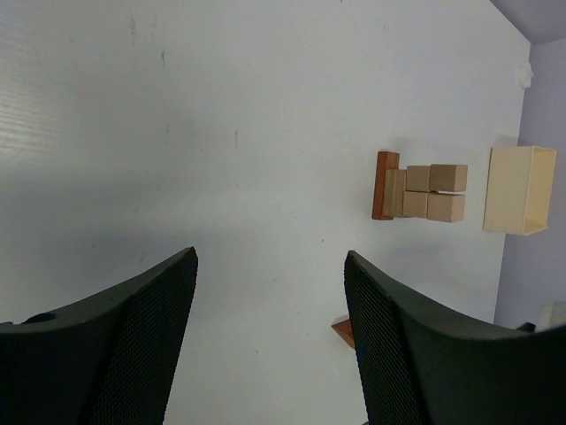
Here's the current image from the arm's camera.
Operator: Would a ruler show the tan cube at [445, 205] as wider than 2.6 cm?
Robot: yes
